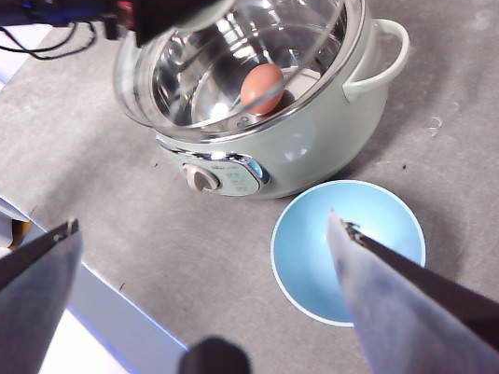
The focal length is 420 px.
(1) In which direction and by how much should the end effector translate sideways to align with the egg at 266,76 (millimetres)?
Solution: 59 mm to the right.
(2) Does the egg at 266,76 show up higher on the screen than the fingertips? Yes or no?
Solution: Yes.
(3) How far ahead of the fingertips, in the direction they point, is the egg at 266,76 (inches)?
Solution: Approximately 12.0 in.
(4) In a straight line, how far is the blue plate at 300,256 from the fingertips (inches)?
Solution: Approximately 10.5 in.
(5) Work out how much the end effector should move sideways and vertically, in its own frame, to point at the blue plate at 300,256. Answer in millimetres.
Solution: 84 mm to the right, 154 mm down.
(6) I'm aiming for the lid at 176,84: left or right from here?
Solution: Left.
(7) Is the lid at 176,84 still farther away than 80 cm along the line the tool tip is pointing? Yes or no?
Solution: No.
